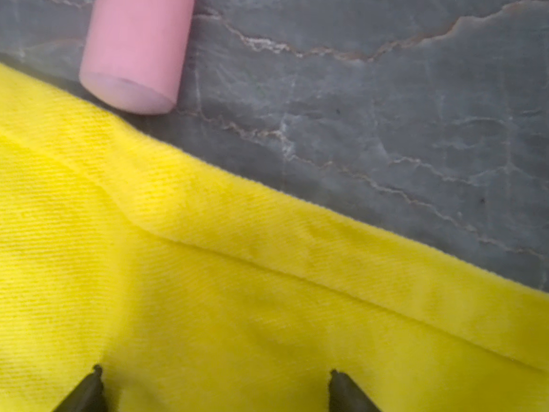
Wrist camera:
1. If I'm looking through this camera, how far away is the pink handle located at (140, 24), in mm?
77 millimeters
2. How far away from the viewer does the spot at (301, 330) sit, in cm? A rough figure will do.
10 centimeters
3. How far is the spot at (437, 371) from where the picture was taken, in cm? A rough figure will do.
11 centimeters
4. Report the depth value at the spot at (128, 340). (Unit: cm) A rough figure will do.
9 centimeters
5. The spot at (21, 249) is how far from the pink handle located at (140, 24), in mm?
67 millimeters
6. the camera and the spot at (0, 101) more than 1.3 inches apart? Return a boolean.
True
